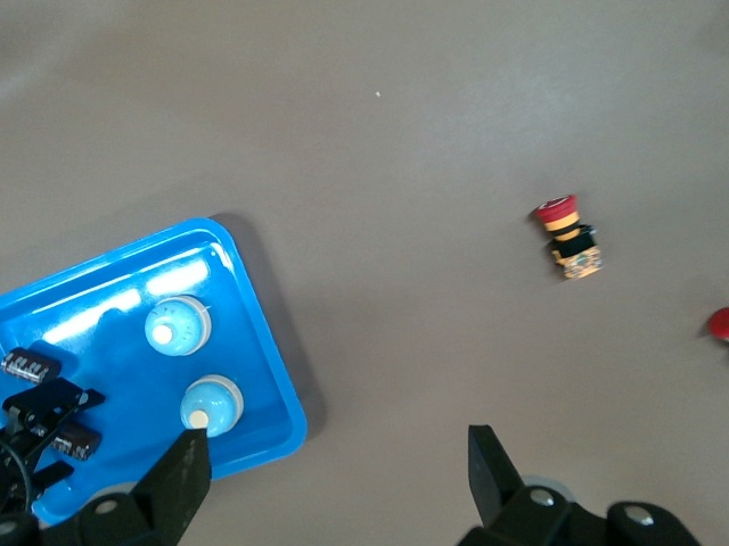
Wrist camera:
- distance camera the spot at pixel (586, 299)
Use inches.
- 17.7 inches
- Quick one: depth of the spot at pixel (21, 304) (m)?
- 0.460 meters
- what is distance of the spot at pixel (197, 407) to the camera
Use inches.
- 17.6 inches
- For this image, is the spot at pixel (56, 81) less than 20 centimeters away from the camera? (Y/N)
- N
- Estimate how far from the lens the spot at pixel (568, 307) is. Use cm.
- 45.2 centimeters
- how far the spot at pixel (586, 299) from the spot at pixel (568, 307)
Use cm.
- 1.9 centimeters
